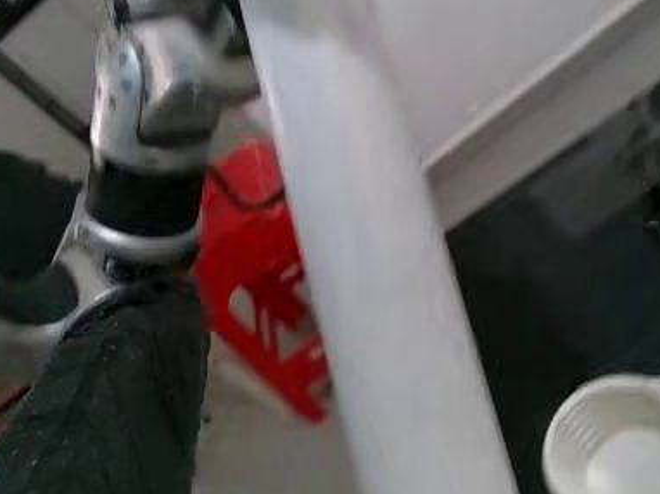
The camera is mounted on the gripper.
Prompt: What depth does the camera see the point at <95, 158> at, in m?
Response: around 0.326m

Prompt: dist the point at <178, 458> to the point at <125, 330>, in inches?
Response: around 0.7in

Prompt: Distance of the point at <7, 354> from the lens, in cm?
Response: around 35.3cm

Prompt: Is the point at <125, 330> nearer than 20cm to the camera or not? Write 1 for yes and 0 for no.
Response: 1

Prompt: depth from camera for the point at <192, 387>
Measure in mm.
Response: around 93mm

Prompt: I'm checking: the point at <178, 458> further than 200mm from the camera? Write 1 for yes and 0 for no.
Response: 0

